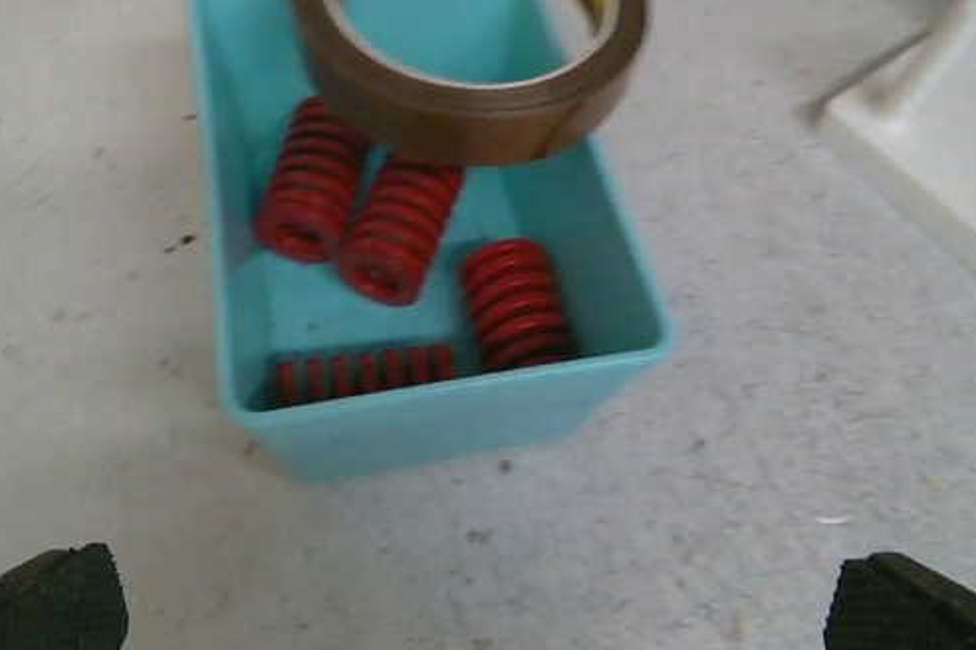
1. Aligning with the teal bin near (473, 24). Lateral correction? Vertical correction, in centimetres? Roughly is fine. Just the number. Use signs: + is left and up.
(0, 5)
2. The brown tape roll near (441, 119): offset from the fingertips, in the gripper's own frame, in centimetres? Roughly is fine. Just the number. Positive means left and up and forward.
(1, 4, 12)
